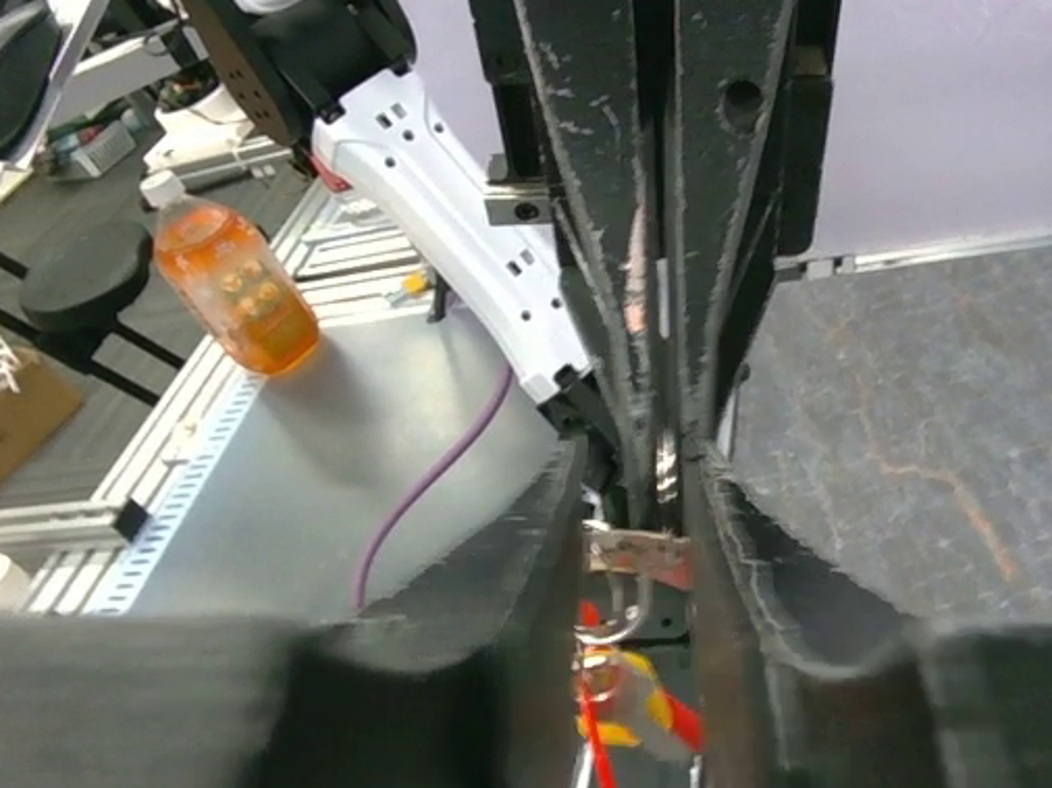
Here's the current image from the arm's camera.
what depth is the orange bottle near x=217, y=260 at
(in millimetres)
approximately 769 mm
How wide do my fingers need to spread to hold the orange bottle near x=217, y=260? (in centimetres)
approximately 8.6 cm
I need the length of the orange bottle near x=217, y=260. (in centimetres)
approximately 20.4 cm
